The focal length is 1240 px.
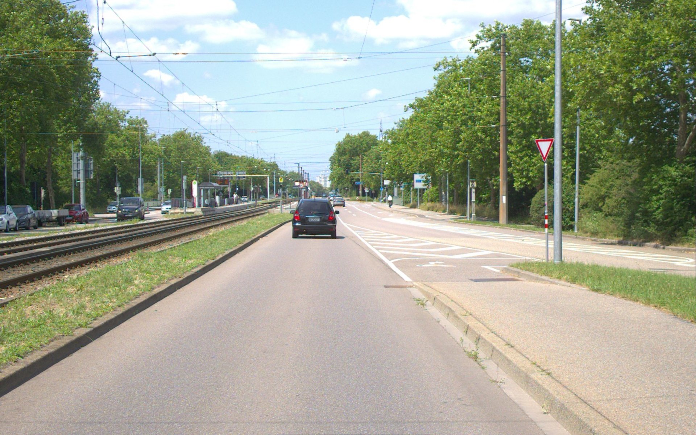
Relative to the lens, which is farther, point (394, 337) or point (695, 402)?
point (394, 337)

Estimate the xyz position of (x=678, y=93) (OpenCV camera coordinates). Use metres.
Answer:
(13.38, -4.77, 49.87)

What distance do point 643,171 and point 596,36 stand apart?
32.5 feet

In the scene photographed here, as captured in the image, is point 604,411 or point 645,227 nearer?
point 604,411

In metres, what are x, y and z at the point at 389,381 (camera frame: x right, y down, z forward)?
(0.36, 1.38, 10.25)

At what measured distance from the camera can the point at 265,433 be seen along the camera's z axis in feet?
26.2

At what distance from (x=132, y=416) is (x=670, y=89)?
1732 inches

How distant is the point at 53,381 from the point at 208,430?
256 cm

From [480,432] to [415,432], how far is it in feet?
1.40

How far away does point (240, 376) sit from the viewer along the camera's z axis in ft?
34.5

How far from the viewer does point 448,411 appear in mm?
8858

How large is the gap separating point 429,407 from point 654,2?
129ft

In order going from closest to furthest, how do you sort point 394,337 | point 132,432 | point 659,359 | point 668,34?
point 132,432 → point 659,359 → point 394,337 → point 668,34

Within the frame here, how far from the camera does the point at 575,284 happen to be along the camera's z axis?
63.8 ft

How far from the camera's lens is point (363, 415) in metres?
8.62

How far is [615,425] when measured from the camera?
7.64m

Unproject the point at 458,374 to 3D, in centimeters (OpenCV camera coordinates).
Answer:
(97, 138, 1074)

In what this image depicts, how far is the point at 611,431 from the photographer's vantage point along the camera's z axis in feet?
24.3

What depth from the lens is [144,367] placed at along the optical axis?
10.9 metres

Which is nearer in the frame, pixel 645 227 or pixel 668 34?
pixel 668 34

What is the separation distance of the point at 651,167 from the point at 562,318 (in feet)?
135

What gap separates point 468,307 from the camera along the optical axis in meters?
15.6

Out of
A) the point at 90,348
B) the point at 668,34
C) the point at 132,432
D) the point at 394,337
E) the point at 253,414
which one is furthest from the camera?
the point at 668,34
